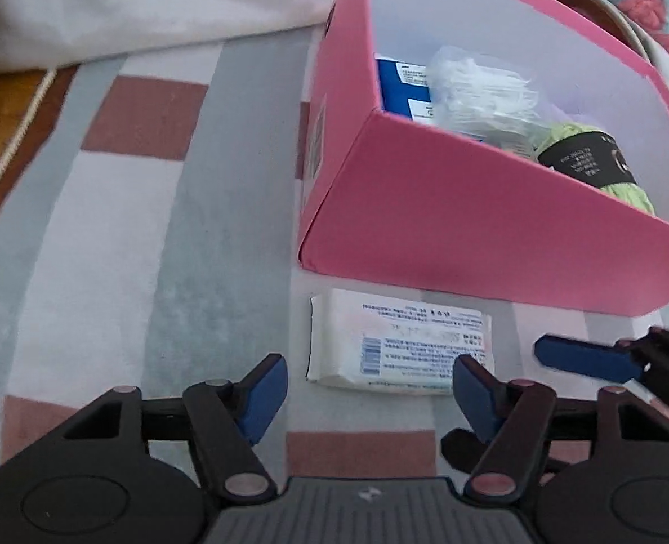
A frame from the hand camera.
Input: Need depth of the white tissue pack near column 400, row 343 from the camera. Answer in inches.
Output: 7.1 inches
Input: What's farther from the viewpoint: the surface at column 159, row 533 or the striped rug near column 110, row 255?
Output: The striped rug near column 110, row 255
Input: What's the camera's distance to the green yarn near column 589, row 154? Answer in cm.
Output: 22.6 centimetres
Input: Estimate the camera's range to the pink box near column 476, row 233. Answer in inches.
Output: 6.7 inches
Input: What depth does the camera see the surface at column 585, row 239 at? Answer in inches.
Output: 6.6 inches
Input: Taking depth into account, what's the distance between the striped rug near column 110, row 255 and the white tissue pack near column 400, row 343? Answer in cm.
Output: 14.1 centimetres
